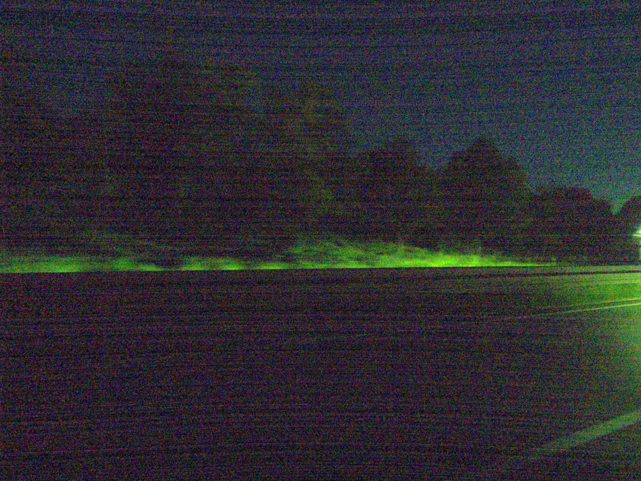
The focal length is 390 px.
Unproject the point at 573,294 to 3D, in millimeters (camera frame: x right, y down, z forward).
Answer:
(7127, 1457, 10867)

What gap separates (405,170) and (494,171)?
11038 mm

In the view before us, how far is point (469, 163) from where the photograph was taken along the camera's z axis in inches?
1723

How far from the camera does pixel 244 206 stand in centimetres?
4349

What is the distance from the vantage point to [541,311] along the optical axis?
8.75 meters

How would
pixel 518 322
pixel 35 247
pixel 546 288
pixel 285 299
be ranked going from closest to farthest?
pixel 285 299 → pixel 518 322 → pixel 546 288 → pixel 35 247

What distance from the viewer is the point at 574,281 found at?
1062 cm

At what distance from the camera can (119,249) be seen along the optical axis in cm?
2440

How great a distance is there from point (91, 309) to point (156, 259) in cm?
2161

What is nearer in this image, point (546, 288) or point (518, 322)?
point (518, 322)

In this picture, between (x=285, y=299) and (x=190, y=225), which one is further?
(x=190, y=225)

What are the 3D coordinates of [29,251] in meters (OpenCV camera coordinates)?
(-16.89, 0.61, 23.45)

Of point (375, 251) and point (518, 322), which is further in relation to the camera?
point (375, 251)

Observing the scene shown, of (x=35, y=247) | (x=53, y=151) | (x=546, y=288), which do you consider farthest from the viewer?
(x=53, y=151)

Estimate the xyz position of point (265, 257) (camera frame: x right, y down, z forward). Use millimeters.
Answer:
(-4047, 1225, 29564)

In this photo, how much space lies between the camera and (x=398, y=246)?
47193 mm

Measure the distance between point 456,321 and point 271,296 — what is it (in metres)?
3.61

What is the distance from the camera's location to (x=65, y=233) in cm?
2704

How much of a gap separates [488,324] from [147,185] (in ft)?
108

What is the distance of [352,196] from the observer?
4334 cm

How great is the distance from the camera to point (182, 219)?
4053cm

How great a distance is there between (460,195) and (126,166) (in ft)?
107

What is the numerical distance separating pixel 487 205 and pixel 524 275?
36.6 metres
